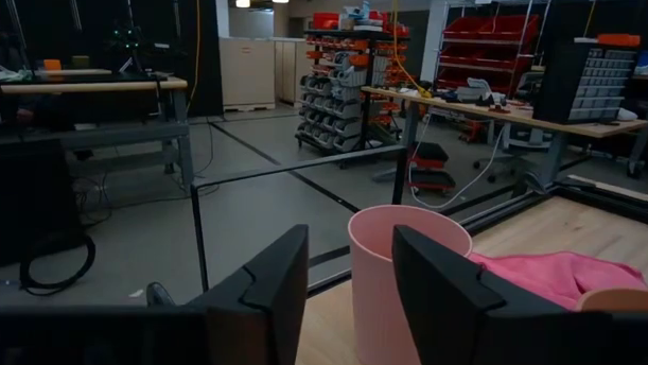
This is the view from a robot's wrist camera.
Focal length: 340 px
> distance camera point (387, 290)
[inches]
around 8.2 inches
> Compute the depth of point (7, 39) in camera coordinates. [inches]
around 101.1 inches
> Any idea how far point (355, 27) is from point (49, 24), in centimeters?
around 293.9 centimeters
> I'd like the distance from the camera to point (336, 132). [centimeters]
around 353.5 centimeters
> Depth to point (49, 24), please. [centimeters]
around 328.2 centimeters
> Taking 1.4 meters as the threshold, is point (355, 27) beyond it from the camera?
yes
